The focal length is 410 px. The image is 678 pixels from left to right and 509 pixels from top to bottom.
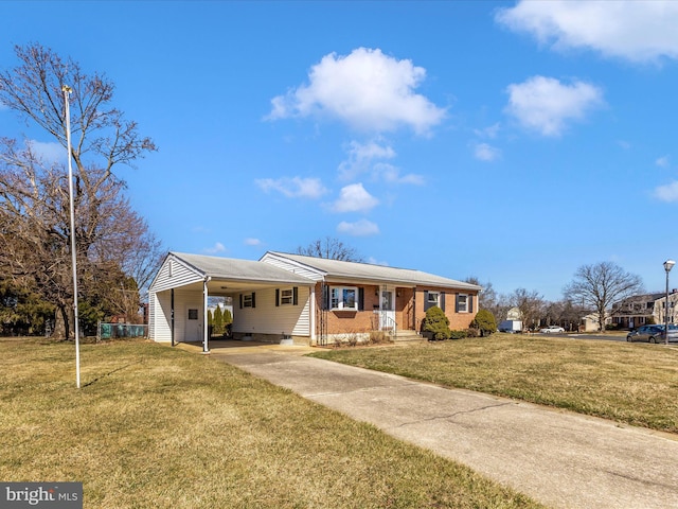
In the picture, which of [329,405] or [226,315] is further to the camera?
[226,315]

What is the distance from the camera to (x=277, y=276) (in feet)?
55.8

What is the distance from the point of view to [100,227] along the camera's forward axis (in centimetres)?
2184

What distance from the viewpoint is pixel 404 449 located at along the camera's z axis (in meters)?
4.65

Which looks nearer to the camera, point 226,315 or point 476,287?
point 476,287

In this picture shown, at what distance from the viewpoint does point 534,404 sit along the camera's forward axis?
23.3 feet

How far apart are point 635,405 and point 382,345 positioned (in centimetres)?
1146

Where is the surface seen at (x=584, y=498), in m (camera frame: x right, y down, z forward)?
(2.13, 2.12, 3.52)

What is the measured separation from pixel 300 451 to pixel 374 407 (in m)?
2.33

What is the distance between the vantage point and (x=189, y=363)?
36.7 ft

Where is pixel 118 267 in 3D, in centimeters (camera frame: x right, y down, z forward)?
(-1355, 81, 2489)

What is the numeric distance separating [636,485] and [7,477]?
598 centimetres

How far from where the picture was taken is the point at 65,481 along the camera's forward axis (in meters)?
3.81

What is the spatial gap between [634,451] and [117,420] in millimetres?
6687

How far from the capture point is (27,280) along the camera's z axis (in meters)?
19.3

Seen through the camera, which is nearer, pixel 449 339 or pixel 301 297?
pixel 301 297

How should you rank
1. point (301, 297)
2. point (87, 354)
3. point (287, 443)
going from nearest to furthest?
point (287, 443) < point (87, 354) < point (301, 297)

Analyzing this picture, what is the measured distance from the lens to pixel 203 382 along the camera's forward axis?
27.7ft

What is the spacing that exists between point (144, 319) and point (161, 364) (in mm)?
20031

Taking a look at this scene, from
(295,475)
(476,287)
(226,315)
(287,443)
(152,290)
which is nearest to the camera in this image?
(295,475)

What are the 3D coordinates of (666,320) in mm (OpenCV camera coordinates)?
(18826, 3802, 23297)

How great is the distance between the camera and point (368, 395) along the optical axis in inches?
301

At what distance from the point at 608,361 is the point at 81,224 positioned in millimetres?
23650
